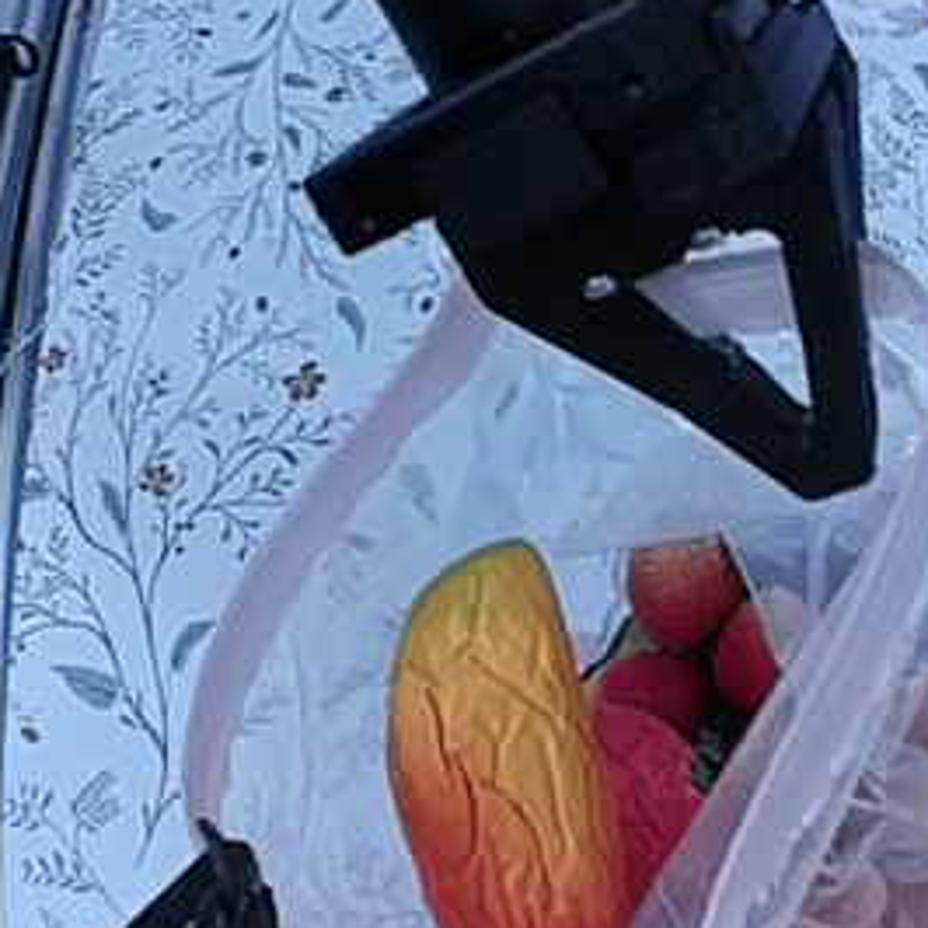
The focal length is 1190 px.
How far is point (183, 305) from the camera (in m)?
0.525
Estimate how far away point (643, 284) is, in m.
0.209
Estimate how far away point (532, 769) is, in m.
0.219
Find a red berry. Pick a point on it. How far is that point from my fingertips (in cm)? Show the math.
Where the fingertips would meet: at (655, 897), depth ≈ 9.3 cm
Red berry: at (685, 591), depth ≈ 34.7 cm
Forward = object depth - fingertip depth = 34.7 - 9.3 = 25.4 cm
Right of the fingertips ≈ 1.2 cm
Down from the fingertips ≈ 3.8 cm
Total distance = sqrt(forward^2 + right^2 + down^2) = sqrt(25.4^2 + 1.2^2 + 3.8^2) = 25.7 cm
